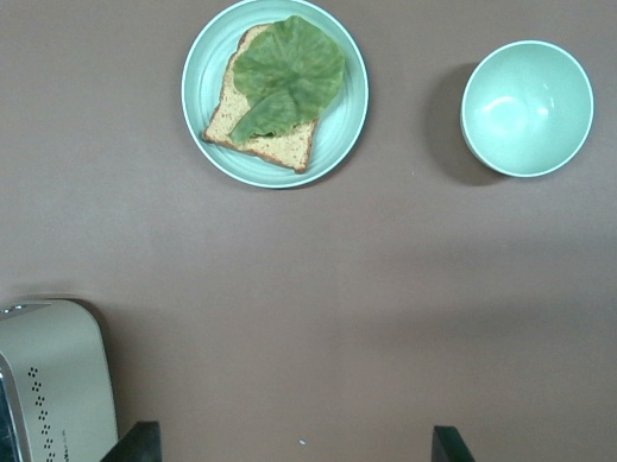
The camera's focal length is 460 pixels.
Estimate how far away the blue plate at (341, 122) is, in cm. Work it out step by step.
Physical size ≈ 19.8 cm
Opposite edges: (182, 92), (367, 92)
Apparent size = 367 - 182 = 185 px
Distance = focal length * physical size / apparent size = 460 * 19.8 / 185 = 49.2 cm
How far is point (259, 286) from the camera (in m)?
0.536
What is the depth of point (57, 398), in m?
0.425
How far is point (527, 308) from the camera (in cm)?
54.4
